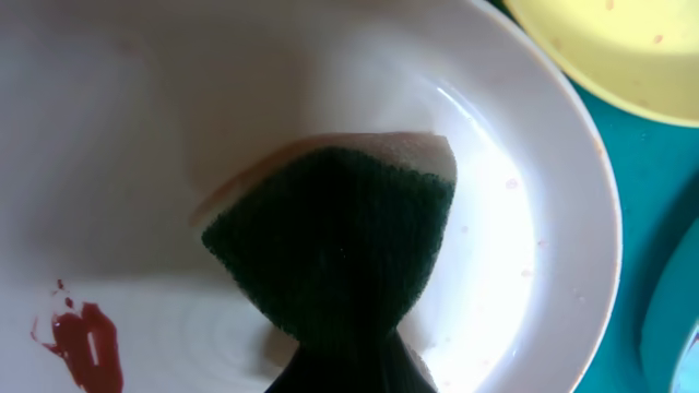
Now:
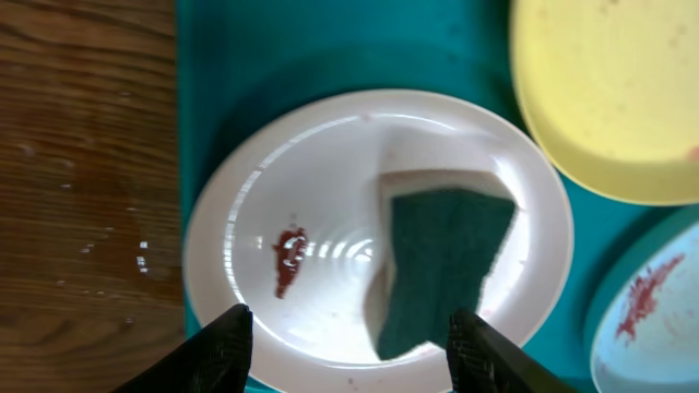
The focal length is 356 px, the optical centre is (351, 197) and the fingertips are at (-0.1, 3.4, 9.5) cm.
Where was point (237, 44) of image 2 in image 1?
out of view
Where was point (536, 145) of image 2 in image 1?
[526, 35]
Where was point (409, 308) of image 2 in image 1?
out of view
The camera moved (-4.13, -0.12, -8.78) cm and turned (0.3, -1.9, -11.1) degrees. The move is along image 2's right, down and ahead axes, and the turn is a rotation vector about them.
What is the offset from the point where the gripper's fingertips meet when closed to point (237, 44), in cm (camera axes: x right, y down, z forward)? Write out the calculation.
In image 1: out of view, so can't triangulate
Depth by eye ≈ 14.4 cm
Right of the camera = (x - centre x) * depth / focal length = (237 - 351) * 14.4 / 356 = -4.6 cm
Down from the camera = (y - centre y) * depth / focal length = (44 - 197) * 14.4 / 356 = -6.2 cm
Offset = (right, down, depth) - fingertips = (-4.6, -6.2, 14.4) - (-0.1, 3.4, 9.5) = (-4.5, -9.6, 4.9) cm
Between the fingers? no
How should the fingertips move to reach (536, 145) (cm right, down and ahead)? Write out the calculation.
In image 1: (526, 35)
Lens distortion: small
With the camera's turn undone = (526, 35) rotated by (-0.3, 1.9, 11.1) degrees = (569, 73)
Shift in y = 73 - 145 = -72 px
Pixels from centre = 73 - 197 = -124 px
Depth = (focal length * move down - pixels from centre * move ahead) / shift = (356 * (-0.12) - (-124) * (-8.78)) / (-72) = (-42.72 - 1088.72) / (-72) = -1131.44 / (-72) = 15.7 cm
Right of the camera = (x - centre x) * depth / focal length = (536 - 351) * 15.7 / 356 = 8.2 cm
Down from the camera = (y - centre y) * depth / focal length = (145 - 197) * 15.7 / 356 = -2.3 cm
Offset = (right, down, depth) - fingertips = (8.2, -2.3, 15.7) - (-0.1, 3.4, 9.5) = (8.3, -5.7, 6.2) cm
Between the fingers? no
